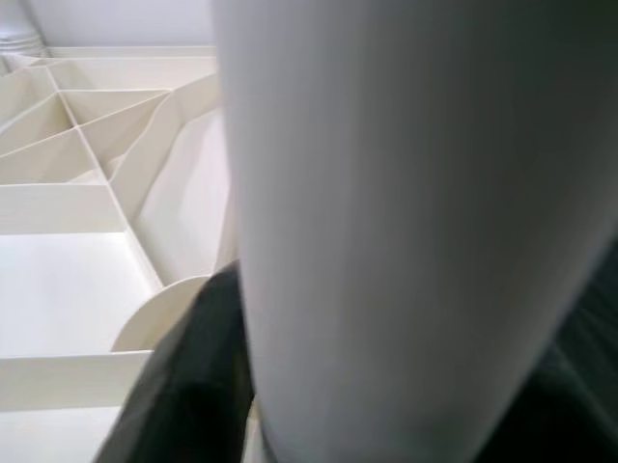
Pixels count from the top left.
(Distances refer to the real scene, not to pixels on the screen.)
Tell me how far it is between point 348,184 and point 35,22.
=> 471mm
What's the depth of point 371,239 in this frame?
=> 45mm
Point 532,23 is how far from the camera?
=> 36mm
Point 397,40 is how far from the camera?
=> 37mm
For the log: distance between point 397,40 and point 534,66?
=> 14mm
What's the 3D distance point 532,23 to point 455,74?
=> 8mm
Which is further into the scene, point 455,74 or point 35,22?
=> point 35,22
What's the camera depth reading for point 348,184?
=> 43mm
